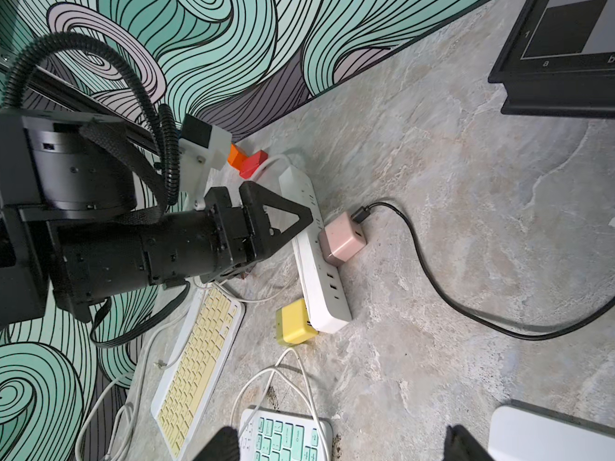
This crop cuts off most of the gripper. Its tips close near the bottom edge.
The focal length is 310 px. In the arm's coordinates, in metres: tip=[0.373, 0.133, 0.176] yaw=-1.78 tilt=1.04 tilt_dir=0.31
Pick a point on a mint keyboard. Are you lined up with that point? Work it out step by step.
Mint keyboard: pixel (282, 454)
Spot straight below the gripper: (496, 420)
Gap right in the picture ≈ -0.224 m
Gap up in the picture ≈ -0.041 m
Picture right, in the arm's axes = (cos(yaw), sin(yaw)) = (cos(-1.78), sin(-1.78)) = (-0.208, -0.978)
Picture up, in the arm's axes = (-sin(yaw), cos(yaw)) = (0.978, -0.208)
Move = gap right × picture right + gap up × picture up = -0.224 × (-0.208, -0.978) + (-0.041) × (0.978, -0.208) = (0.006, 0.228) m
Goal = tip + move = (0.373, 0.133) + (0.006, 0.228) = (0.379, 0.361) m
Length of the move = √(0.006² + 0.228²) = 0.228 m
Lined up (within 0.02 m)? 0.228 ≥ 0.02, so no
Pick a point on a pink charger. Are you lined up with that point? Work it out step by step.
Pink charger: pixel (343, 240)
Spot straight below the gripper: (496, 420)
Gap right in the picture ≈ -0.121 m
Gap up in the picture ≈ 0.162 m
Picture right, in the arm's axes = (cos(yaw), sin(yaw)) = (cos(-1.78), sin(-1.78)) = (-0.208, -0.978)
Picture up, in the arm's axes = (-sin(yaw), cos(yaw)) = (0.978, -0.208)
Move = gap right × picture right + gap up × picture up = -0.121 × (-0.208, -0.978) + 0.162 × (0.978, -0.208) = (0.184, 0.085) m
Goal = tip + move = (0.373, 0.133) + (0.184, 0.085) = (0.557, 0.218) m
Length of the move = √(0.184² + 0.085²) = 0.203 m
Lined up (within 0.02 m)? 0.203 ≥ 0.02, so no
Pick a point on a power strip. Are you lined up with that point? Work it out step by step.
Power strip: pixel (319, 275)
Spot straight below the gripper: (496, 420)
Gap right in the picture ≈ -0.143 m
Gap up in the picture ≈ 0.125 m
Picture right, in the arm's axes = (cos(yaw), sin(yaw)) = (cos(-1.78), sin(-1.78)) = (-0.208, -0.978)
Picture up, in the arm's axes = (-sin(yaw), cos(yaw)) = (0.978, -0.208)
Move = gap right × picture right + gap up × picture up = -0.143 × (-0.208, -0.978) + 0.125 × (0.978, -0.208) = (0.152, 0.114) m
Goal = tip + move = (0.373, 0.133) + (0.152, 0.114) = (0.525, 0.247) m
Length of the move = √(0.152² + 0.114²) = 0.190 m
Lined up (within 0.02 m)? 0.190 ≥ 0.02, so no
